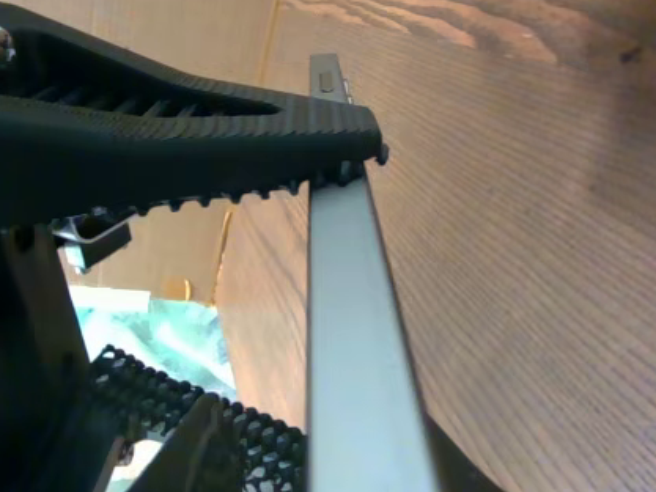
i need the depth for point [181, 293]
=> About 82.4 cm from the camera.
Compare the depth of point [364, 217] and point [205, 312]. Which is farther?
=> Farther: point [205, 312]
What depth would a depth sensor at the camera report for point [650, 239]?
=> Point [650, 239] sits about 17.8 cm away.
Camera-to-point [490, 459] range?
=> Somewhere near 23.4 cm.
